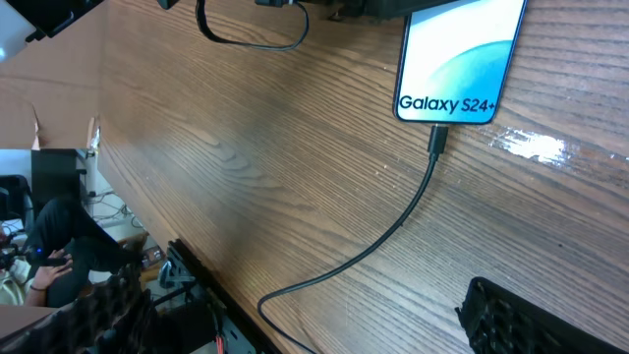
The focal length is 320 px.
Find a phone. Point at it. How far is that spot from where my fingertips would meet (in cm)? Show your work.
Where the fingertips would meet: pixel (310, 292), depth: about 9.5 cm
Phone: pixel (462, 32), depth: about 23.2 cm
Ahead = object depth - fingertip depth = 23.2 - 9.5 = 13.7 cm
Right of the fingertips: about 11.1 cm
Down from the fingertips: about -13.9 cm
Total distance = sqrt(ahead^2 + right^2 + down^2) = sqrt(13.7^2 + 11.1^2 + (-13.9)^2) = 22.5 cm
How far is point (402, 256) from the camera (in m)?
0.29
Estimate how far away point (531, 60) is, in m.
0.21
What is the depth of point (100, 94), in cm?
72.4
